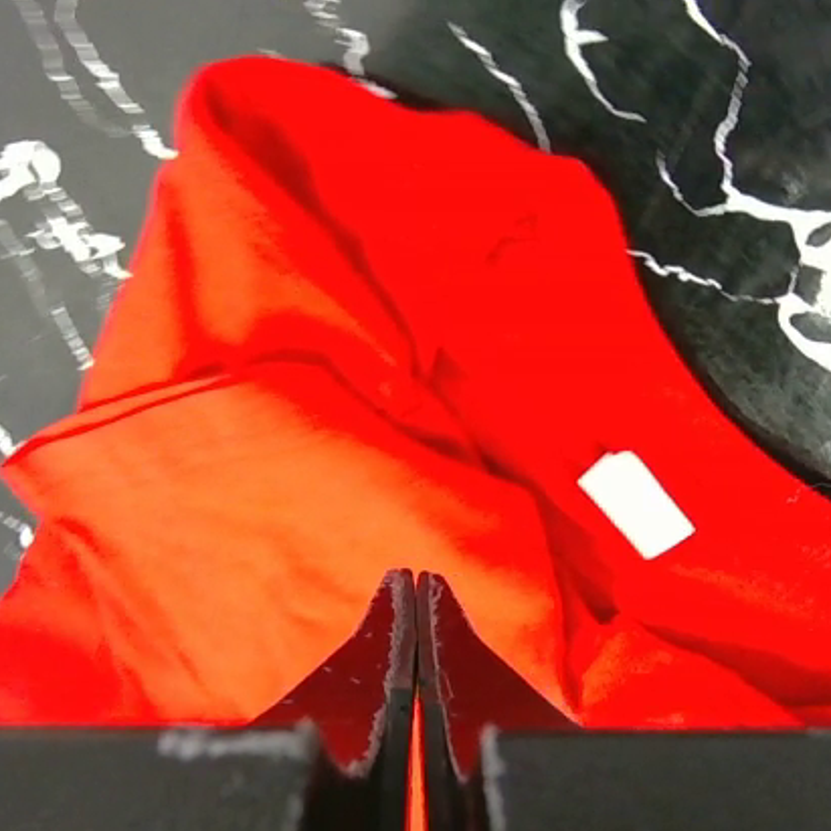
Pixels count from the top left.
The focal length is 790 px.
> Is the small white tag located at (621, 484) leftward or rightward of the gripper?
Right, judging by the image.
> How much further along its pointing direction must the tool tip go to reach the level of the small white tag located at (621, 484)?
Roughly 4.1 centimeters.
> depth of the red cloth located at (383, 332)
19.4 centimeters, roughly.
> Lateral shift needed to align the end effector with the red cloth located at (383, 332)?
Estimate: 0.8 centimeters to the left.
